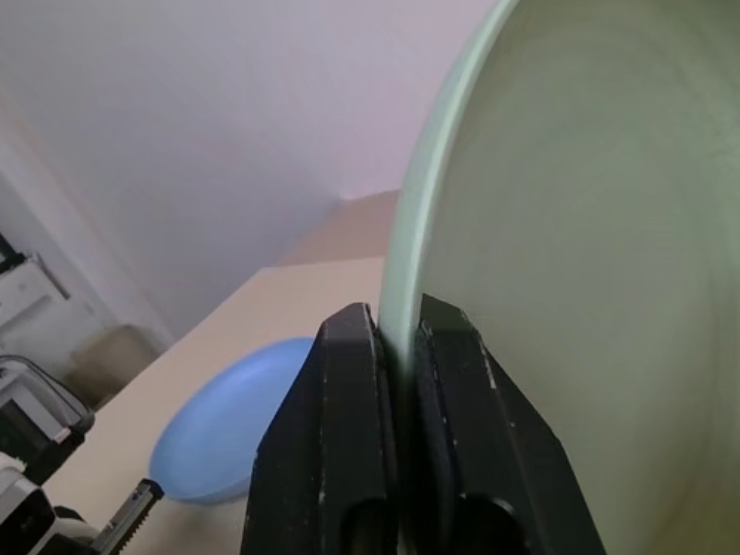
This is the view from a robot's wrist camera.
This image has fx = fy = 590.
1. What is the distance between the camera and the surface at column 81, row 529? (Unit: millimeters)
277 millimeters
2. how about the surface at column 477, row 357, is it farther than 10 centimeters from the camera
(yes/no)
no
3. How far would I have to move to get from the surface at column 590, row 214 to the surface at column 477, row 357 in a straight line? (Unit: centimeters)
8.4 centimeters
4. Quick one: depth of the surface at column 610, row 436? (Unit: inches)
5.9 inches
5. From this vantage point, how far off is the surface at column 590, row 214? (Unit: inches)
5.6 inches
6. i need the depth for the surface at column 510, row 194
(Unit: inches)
4.8 inches
